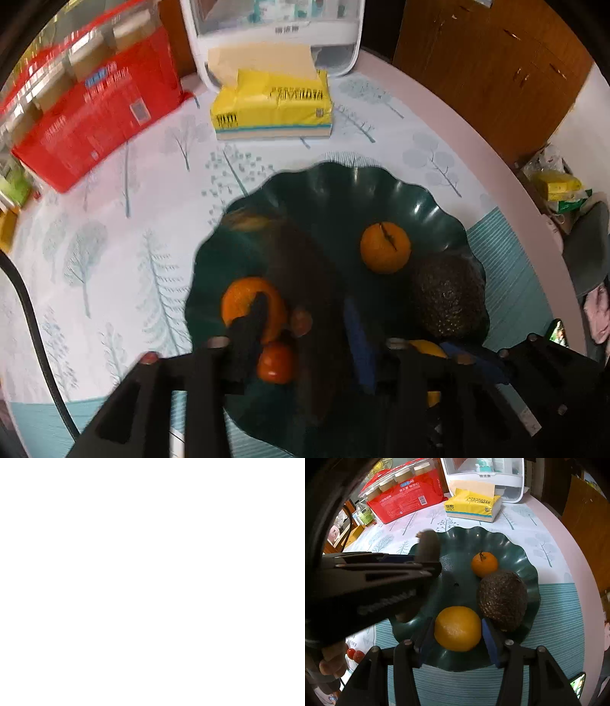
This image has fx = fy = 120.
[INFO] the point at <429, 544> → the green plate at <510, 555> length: 127 mm
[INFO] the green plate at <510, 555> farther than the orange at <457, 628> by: 68 mm
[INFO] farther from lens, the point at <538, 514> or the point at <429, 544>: the point at <538, 514>
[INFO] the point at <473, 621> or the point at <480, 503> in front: the point at <473, 621>
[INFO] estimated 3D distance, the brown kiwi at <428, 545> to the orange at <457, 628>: 94 mm
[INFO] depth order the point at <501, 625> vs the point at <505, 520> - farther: the point at <505, 520>
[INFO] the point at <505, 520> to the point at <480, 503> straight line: 81 mm
